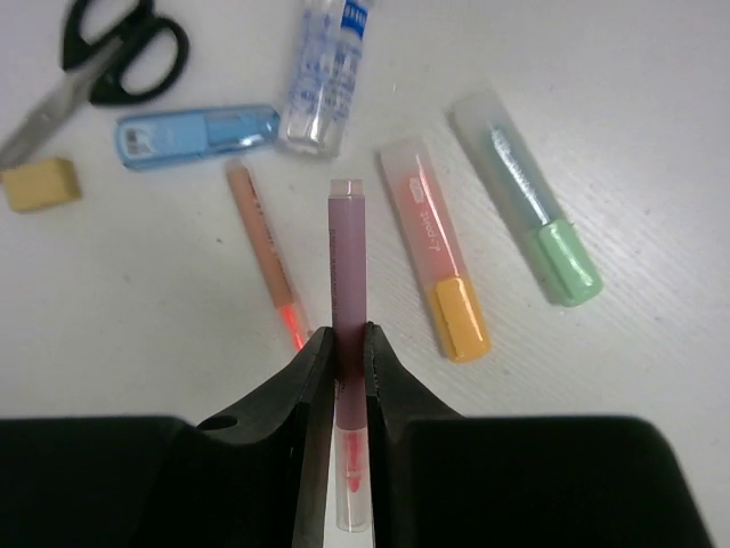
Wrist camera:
Query: In this picture, how far from the camera is the spot at x=561, y=281? I need it in centimetres. Digits only.
Result: 22
Query: The spot at x=309, y=443 is it farther from camera than the spot at x=178, y=381? Write 1 for yes and 0 for no.
Result: 0
Query: I want to know how far the spot at x=79, y=247 is from the camera. I need it in centimetres. Digits only.
Result: 24
Query: How far is the spot at x=6, y=171 from me, looking through this camera? I need it in centimetres. Digits only.
Result: 23
